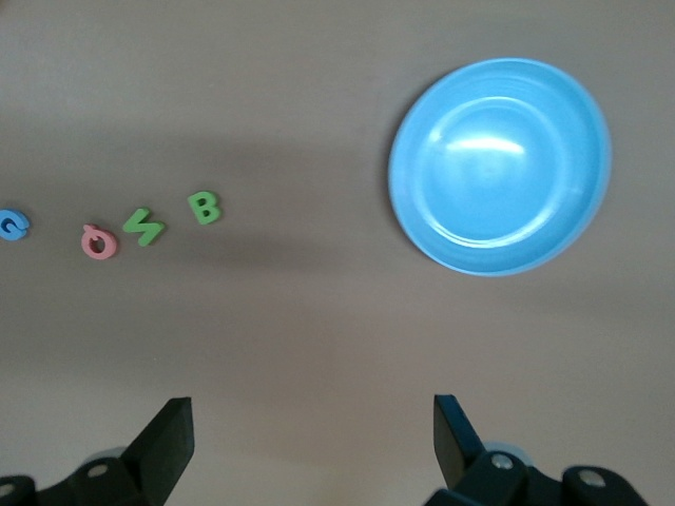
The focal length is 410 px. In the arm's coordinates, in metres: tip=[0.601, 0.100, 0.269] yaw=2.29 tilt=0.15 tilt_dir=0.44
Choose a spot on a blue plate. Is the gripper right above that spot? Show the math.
Blue plate: at (500, 162)
Where the gripper would land: (337, 245)
Error right in the image ≈ 0.157 m
Error up in the image ≈ 0.082 m
Image right, in the arm's axes = (cos(yaw), sin(yaw)) = (cos(2.29), sin(2.29)) = (-0.659, 0.752)
Image up, in the arm's axes = (-sin(yaw), cos(yaw)) = (-0.752, -0.659)
Move = error right * image right + error up * image up = 0.157 * (-0.659, 0.752) + 0.082 * (-0.752, -0.659) = (-0.165, 0.064) m
Goal = tip + move = (0.601, 0.100) + (-0.165, 0.064) = (0.436, 0.164) m
Distance to move = sqrt((-0.165)^2 + 0.064^2) = 0.177 m
Lined up (within 0.02 m)? 0.177 >= 0.02, so no
